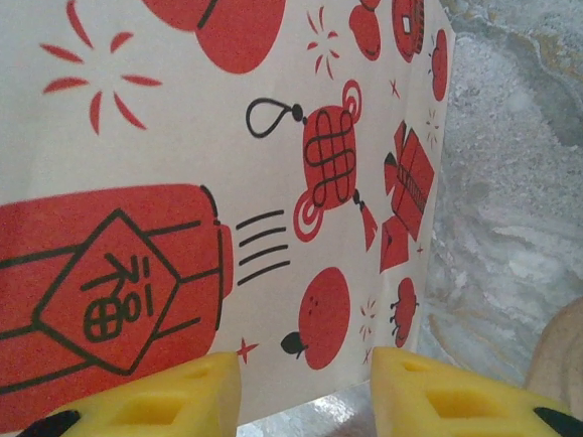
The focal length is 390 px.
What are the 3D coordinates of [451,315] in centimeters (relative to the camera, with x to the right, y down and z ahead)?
(9.1, 5.5, 22.0)

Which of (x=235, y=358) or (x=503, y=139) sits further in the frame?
(x=503, y=139)

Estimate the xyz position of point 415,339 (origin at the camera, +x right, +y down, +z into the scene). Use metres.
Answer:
(0.071, 0.070, 0.224)

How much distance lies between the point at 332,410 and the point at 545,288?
147 mm

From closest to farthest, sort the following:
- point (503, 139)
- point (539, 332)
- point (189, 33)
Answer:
point (189, 33)
point (539, 332)
point (503, 139)

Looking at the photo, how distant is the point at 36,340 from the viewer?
7.1 centimetres

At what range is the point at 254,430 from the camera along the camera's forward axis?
11.25 inches

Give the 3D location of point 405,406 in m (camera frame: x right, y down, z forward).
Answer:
(0.019, 0.031, 0.065)

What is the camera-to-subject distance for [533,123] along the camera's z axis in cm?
21.2

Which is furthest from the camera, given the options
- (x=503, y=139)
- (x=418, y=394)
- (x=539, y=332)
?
(x=503, y=139)

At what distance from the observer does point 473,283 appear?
0.216m

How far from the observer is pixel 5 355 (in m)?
0.068

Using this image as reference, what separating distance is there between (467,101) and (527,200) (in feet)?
0.233

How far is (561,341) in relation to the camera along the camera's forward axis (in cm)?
12.1

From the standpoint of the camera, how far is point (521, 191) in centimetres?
21.0

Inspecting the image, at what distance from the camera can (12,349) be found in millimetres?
69

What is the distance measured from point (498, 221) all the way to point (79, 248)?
0.208m

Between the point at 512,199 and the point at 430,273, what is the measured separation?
61 mm

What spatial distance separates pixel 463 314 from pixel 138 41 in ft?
0.678

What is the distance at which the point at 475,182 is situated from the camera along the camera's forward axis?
22.5 centimetres

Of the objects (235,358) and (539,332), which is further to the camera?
(539,332)

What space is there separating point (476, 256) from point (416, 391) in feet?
0.560

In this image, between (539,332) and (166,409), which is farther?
(539,332)
